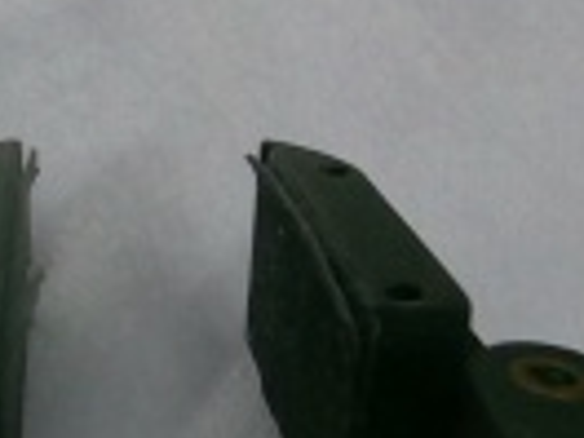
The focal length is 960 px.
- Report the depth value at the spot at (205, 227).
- 4.4 inches
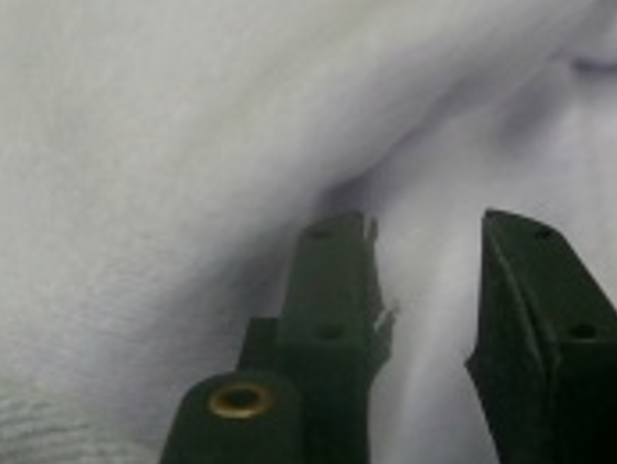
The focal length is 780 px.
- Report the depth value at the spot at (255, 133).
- 5.3 inches
